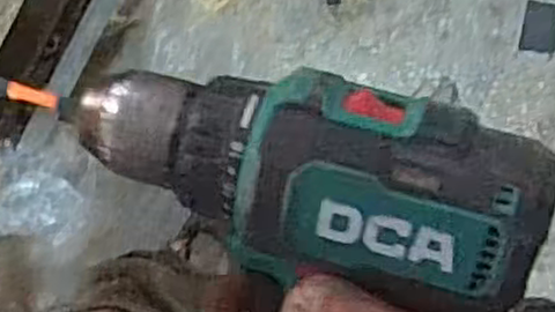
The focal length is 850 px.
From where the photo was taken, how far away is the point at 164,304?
73.0cm

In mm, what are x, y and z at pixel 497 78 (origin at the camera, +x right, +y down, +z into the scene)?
(311, -110, 1212)

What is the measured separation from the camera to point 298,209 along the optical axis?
0.269m

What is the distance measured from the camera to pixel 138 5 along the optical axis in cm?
117.4

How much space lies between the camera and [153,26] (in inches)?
47.72

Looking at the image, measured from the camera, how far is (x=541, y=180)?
25.9 centimetres

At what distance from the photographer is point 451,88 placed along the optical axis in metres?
1.212

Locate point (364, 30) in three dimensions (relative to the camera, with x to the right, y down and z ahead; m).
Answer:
(0.125, -0.180, 1.232)

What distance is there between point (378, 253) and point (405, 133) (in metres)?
0.039

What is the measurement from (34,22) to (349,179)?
0.565 meters

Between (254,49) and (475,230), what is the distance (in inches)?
39.34

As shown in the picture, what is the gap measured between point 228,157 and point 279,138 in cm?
1.9

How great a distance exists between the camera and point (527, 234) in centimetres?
25.8

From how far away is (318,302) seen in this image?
11.03 inches

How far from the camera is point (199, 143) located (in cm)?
27.6

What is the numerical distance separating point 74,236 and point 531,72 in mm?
681

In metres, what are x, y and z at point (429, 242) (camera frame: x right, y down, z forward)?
(0.047, 0.026, 0.262)
